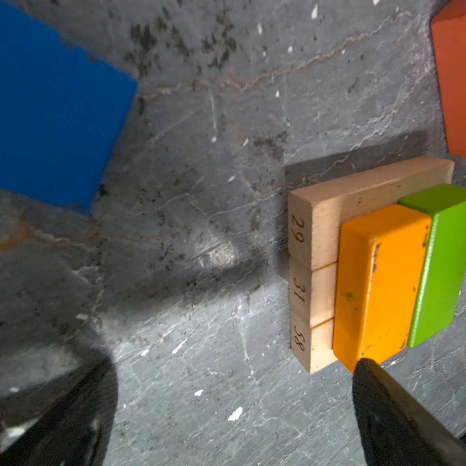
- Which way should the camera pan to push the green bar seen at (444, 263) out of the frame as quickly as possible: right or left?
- left
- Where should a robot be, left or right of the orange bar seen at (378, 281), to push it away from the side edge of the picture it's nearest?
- right
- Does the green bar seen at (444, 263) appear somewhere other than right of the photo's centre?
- no
